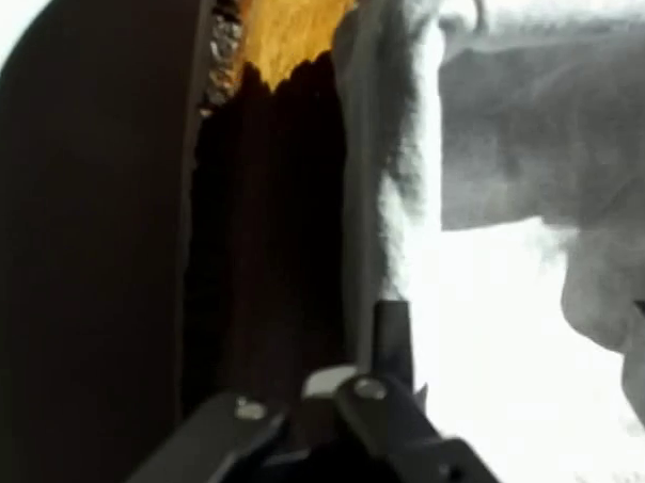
(1) Does the point at x=142, y=251 or the point at x=260, y=78 sit farther from the camera?
1. the point at x=142, y=251
2. the point at x=260, y=78
Solution: 1. the point at x=142, y=251
(2) Guess how far the point at x=220, y=67 is from the lens.
1. 6.5 cm
2. 11.2 cm
3. 3.8 cm
4. 19.4 cm
Solution: 4. 19.4 cm
(3) Could you estimate how far the point at x=402, y=87 is from the camera?
1. 10.0 cm
2. 15.1 cm
3. 22.8 cm
Solution: 2. 15.1 cm
(4) depth from camera for the point at x=113, y=310
1. 27.5 cm
2. 39.0 cm
Solution: 1. 27.5 cm
(5) Checking: how far is the point at x=104, y=102 from my camera right now?
1. 25.0 cm
2. 6.5 cm
3. 12.8 cm
Solution: 1. 25.0 cm
(6) Tell me if the point at x=69, y=36 is nearer to the camera than 50 cm.
1. Yes
2. No
Solution: 1. Yes
